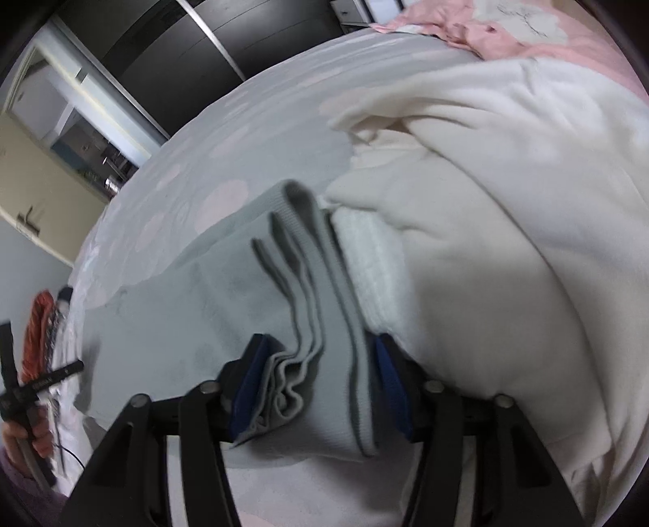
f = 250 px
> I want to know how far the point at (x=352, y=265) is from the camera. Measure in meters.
0.113m
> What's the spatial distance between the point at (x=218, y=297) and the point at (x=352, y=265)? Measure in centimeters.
8.8cm
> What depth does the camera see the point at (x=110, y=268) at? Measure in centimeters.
34.7cm
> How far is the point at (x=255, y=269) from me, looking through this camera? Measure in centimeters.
12.9cm
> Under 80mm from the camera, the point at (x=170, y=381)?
No
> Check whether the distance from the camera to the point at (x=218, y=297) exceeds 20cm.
No
